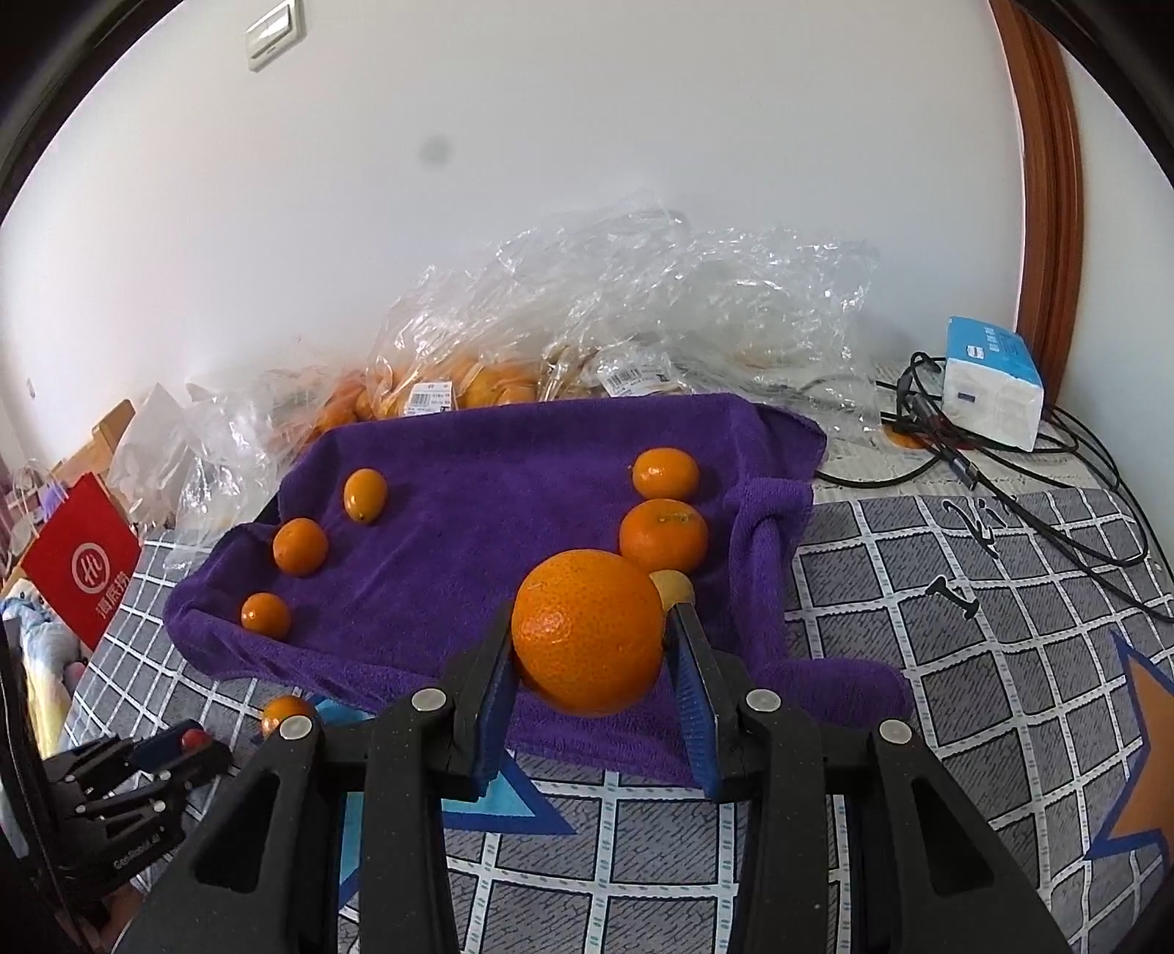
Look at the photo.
gripper opening for the orange at column 588, row 617: 34 millimetres
nearest pick (the orange at column 588, row 617, the small yellow fruit at column 674, row 588): The orange
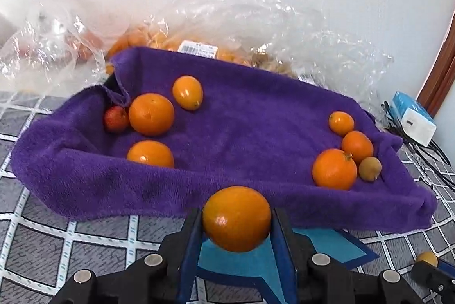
gripper opening for the large orange at column 236, row 216: 32 millimetres
nearest pick (the purple towel at column 258, row 131, the large orange at column 236, row 216): The large orange
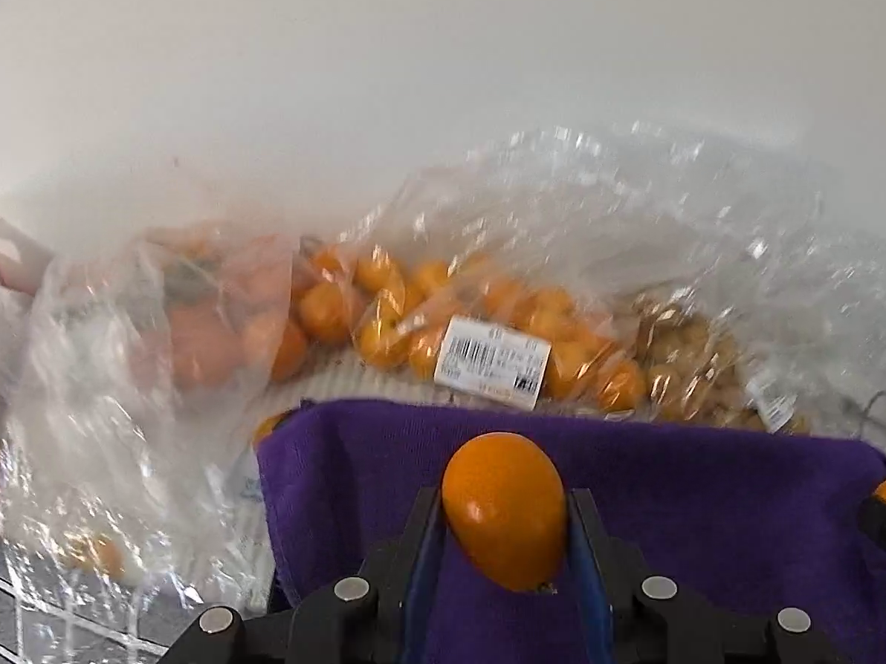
gripper opening for the white barcode label at column 492, row 361: 38 millimetres
nearest pick (the white barcode label at column 492, row 361, the orange at column 500, row 488): The orange
